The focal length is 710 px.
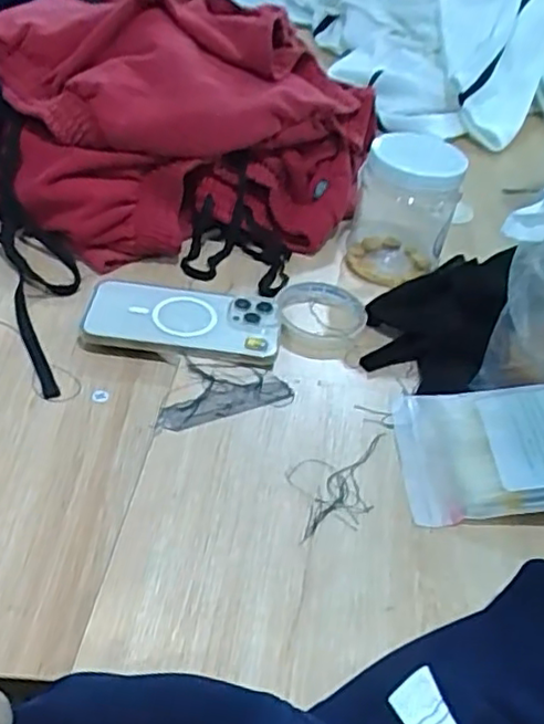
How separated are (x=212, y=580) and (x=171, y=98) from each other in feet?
1.526

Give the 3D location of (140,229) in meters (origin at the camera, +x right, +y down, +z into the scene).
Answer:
(-0.123, -0.124, 0.671)

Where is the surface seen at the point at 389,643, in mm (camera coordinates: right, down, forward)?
(63, 152, 373)

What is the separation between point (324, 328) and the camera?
0.648 meters

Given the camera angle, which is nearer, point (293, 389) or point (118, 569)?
point (118, 569)

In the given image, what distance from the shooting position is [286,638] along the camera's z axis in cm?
37.5

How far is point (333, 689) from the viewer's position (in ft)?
1.161

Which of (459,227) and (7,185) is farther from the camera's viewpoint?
(459,227)

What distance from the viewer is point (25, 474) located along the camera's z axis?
1.610ft

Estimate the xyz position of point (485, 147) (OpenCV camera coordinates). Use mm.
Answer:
(309, -309, 1037)

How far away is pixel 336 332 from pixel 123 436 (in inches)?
8.65

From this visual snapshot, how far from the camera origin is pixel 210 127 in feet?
2.227

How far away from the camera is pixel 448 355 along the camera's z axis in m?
0.620

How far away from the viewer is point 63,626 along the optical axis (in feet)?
1.340

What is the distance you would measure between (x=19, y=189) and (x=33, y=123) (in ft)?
0.205

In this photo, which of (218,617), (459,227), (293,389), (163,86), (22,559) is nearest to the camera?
(218,617)

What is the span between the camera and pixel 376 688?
34.9cm

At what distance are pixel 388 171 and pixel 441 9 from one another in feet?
2.070

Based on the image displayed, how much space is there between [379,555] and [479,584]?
59 millimetres

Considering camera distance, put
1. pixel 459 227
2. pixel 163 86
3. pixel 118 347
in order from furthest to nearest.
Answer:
pixel 459 227 > pixel 163 86 > pixel 118 347

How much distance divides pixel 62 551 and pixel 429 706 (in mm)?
243

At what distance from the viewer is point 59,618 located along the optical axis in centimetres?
41.2

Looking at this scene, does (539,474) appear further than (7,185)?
No
